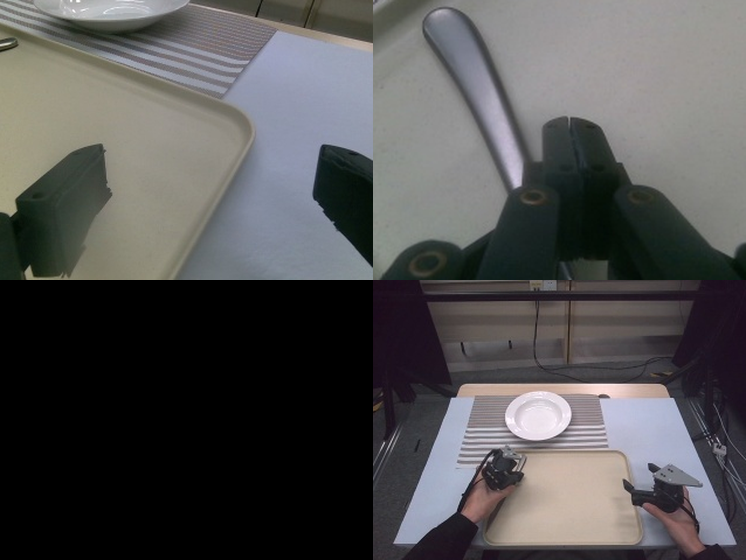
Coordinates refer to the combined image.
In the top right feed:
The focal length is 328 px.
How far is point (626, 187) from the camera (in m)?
0.074
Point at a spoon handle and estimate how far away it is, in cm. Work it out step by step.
Location: (474, 86)
Endpoints: (467, 103), (502, 84)
Span in pixels = sqrt((502 - 467)^2 + (103 - 84)^2) = 40 px
True span: about 1.4 cm
Depth = focal length * true span / span in pixels = 328 * 1.4 / 40 = 11.5 cm
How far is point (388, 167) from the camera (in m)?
0.113
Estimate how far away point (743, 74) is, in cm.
12.4
